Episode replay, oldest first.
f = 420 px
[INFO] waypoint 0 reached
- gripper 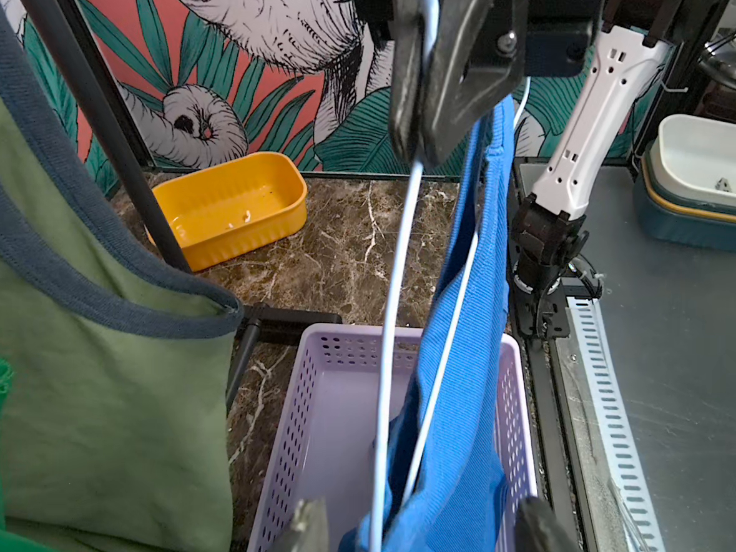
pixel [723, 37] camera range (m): 0.62
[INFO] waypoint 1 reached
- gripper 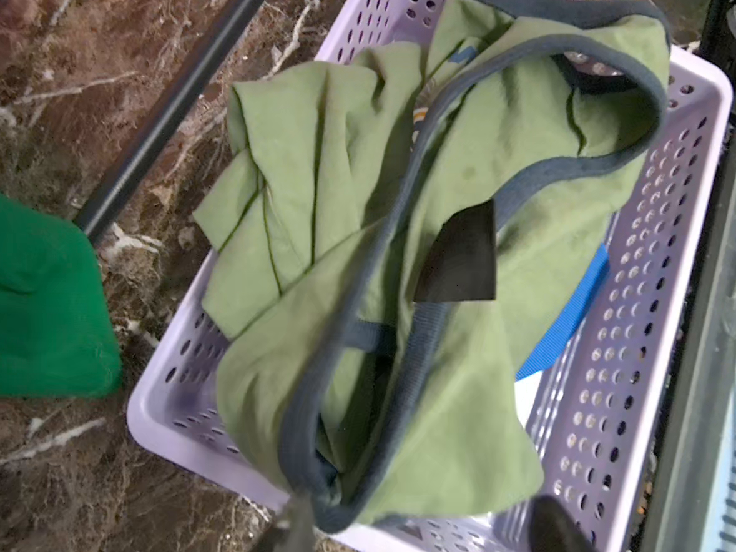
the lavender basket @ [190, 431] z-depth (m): 0.22
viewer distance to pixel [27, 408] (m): 0.30
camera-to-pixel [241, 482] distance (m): 0.21
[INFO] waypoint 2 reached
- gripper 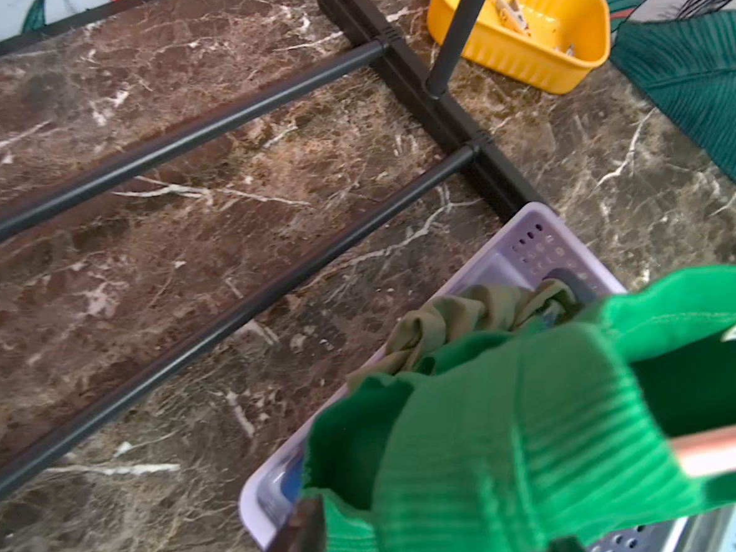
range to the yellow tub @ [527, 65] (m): 0.52
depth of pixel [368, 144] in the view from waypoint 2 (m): 0.47
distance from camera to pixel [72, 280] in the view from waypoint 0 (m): 0.23
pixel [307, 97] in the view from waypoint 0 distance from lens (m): 0.81
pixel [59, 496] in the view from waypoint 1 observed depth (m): 0.29
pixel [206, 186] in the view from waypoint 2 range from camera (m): 0.42
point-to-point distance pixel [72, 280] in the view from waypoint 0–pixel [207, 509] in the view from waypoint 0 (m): 0.22
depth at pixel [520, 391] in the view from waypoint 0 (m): 0.44
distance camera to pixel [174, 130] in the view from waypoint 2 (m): 0.40
